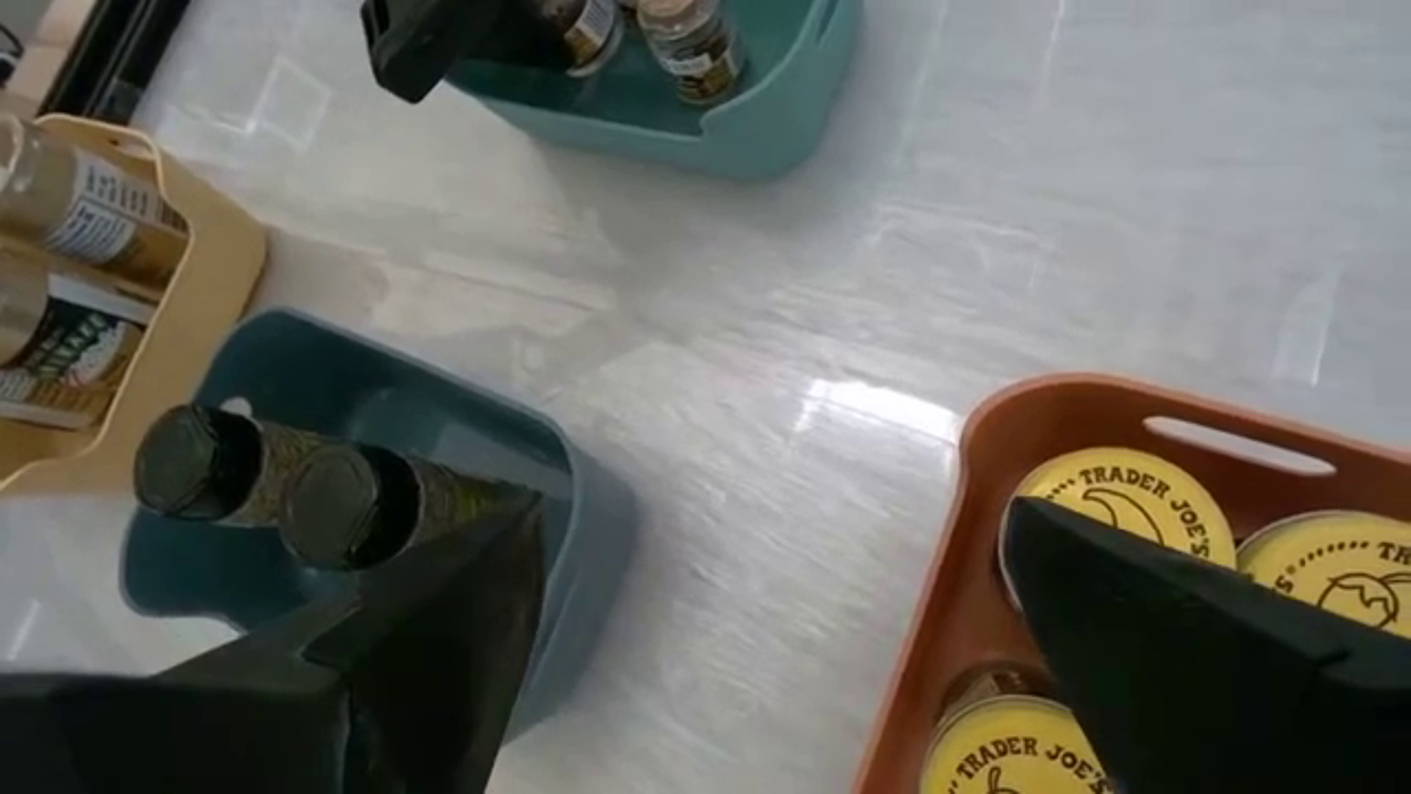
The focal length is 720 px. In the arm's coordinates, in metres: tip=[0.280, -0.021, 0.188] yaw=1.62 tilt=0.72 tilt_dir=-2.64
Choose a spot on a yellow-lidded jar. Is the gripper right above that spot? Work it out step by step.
Yellow-lidded jar: pixel (1330, 559)
Going straight down, the gripper lands at: (914, 572)
Offset right in the picture ≈ 0.099 m
Offset up in the picture ≈ -0.003 m
Picture right, in the arm's axes = (cos(yaw), sin(yaw)) = (cos(1.62), sin(1.62)) = (-0.049, 0.999)
Picture up, in the arm's axes = (-sin(yaw), cos(yaw)) = (-0.999, -0.049)
Move = offset right × picture right + offset up × picture up = 0.099 × (-0.049, 0.999) + (-0.003) × (-0.999, -0.049) = (-0.002, 0.099) m
Target = tip + move = (0.280, -0.021) + (-0.002, 0.099) = (0.278, 0.078) m
Distance to move = √((-0.002)² + 0.099²) = 0.099 m
Lined up (within 0.02 m)? 0.099 ≥ 0.02, so no
